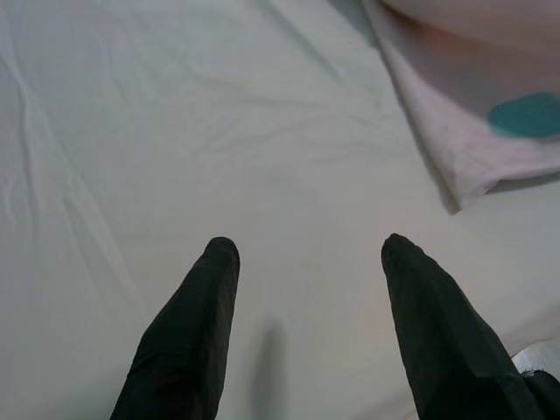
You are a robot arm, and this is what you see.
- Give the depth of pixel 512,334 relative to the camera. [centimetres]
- 20.0 centimetres.
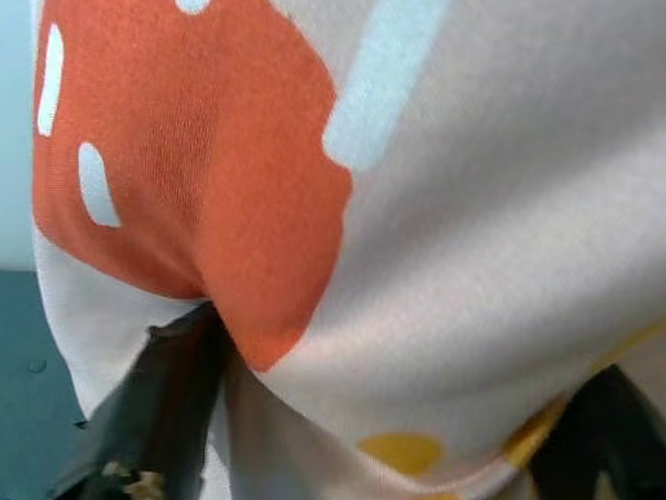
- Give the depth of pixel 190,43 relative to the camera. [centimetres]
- 6.2 centimetres.
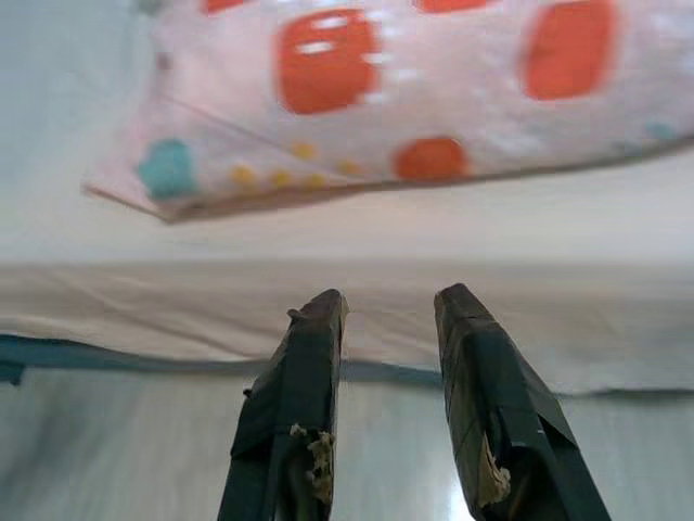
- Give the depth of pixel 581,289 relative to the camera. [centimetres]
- 32.1 centimetres.
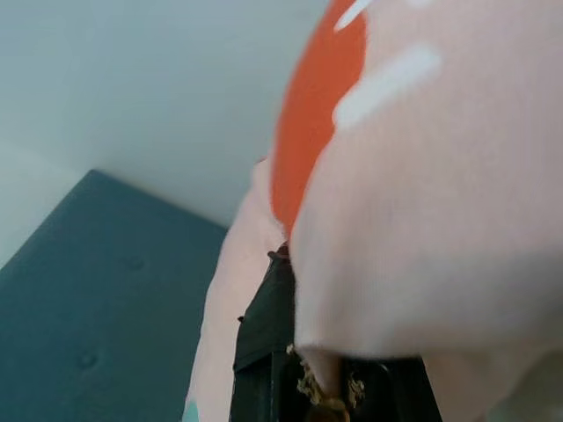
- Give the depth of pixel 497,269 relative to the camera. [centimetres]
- 6.3 centimetres.
